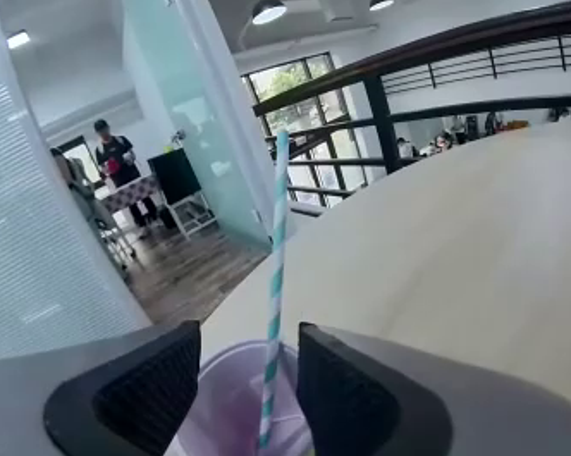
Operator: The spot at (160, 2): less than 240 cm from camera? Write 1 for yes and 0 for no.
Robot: 1
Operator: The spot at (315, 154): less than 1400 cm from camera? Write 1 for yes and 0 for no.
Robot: 1
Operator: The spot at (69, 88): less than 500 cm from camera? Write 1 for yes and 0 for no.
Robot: 1
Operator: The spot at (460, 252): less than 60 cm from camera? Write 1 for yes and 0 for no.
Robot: 1
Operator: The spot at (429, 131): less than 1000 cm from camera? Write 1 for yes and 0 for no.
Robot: 1
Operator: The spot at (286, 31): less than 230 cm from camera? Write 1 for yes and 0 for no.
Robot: 0
